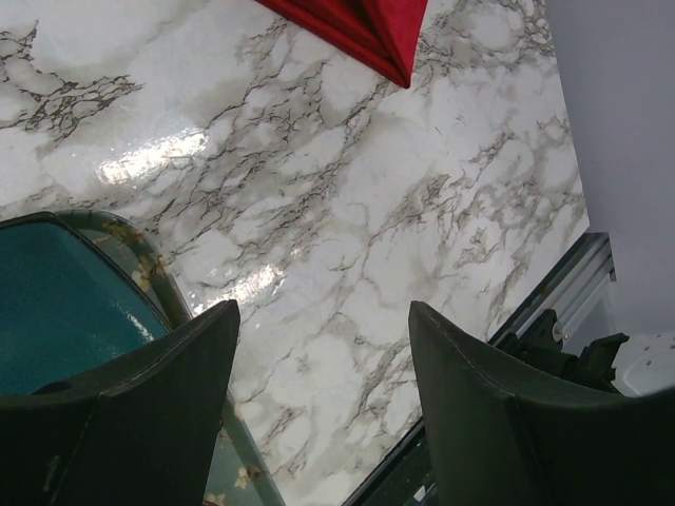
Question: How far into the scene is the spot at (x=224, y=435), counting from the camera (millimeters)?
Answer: 297 mm

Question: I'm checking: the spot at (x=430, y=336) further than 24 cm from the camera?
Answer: no

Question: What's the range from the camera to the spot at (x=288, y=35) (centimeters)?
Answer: 32.3 cm

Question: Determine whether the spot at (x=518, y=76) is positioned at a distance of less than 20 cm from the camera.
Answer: no

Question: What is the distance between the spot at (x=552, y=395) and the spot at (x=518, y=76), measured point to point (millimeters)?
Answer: 559 mm

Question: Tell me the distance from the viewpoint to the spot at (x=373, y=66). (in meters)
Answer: 0.373 m

